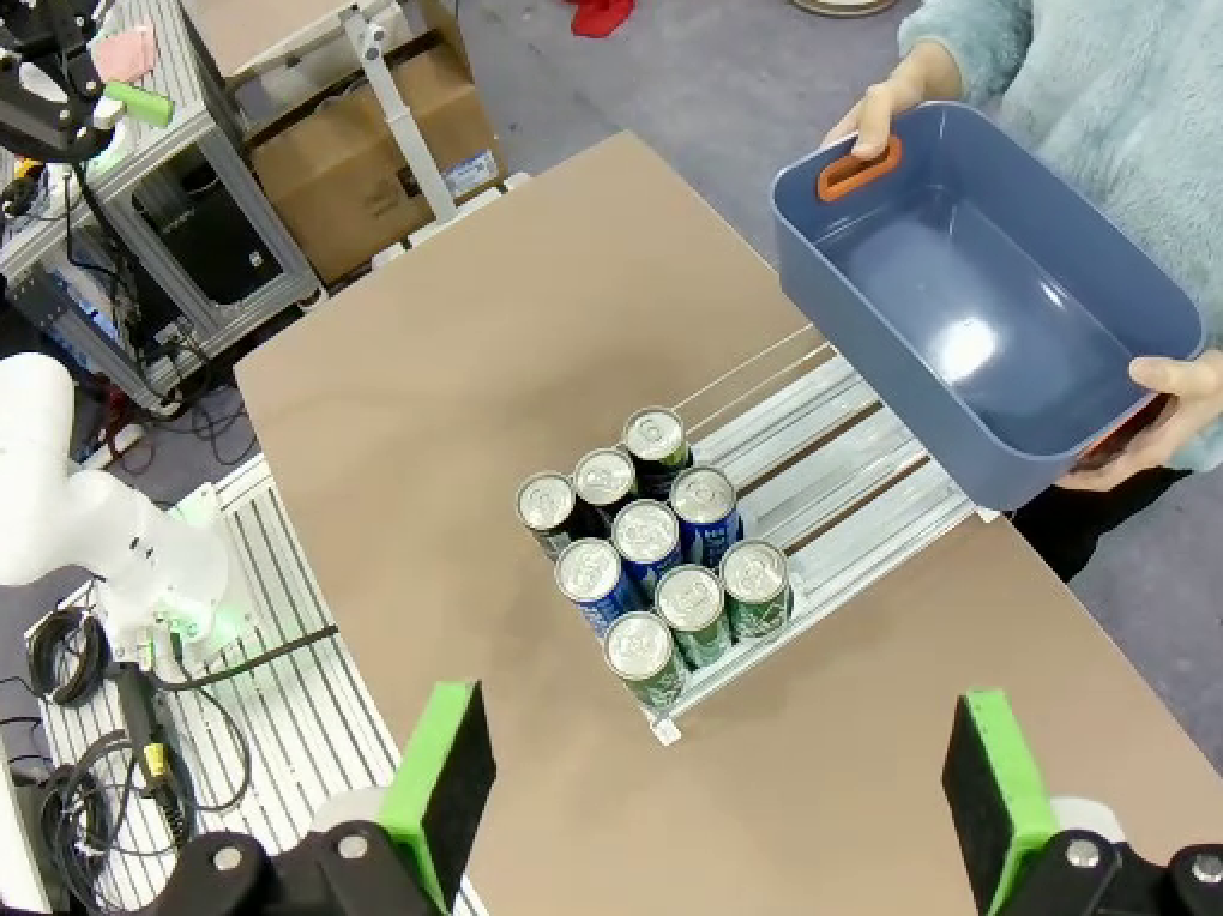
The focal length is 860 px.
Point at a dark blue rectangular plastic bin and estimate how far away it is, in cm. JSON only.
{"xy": [958, 272], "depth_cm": 63.9}
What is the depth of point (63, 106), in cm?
29.5
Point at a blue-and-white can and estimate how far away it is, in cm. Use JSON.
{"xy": [591, 576], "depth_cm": 65.3}
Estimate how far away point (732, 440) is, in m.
0.848
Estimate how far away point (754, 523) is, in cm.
80.6
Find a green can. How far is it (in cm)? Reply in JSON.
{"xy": [691, 600], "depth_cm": 63.9}
